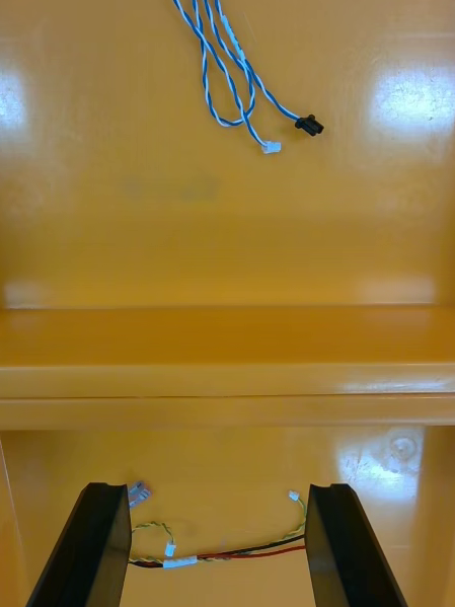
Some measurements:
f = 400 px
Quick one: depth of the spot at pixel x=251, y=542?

It's 11 inches away.

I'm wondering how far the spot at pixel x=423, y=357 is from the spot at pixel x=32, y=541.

Around 11 inches, point to point.

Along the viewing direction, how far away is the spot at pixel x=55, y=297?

It's roughly 9 inches from the lens.

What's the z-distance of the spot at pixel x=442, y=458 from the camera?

I'd estimate 10 inches.

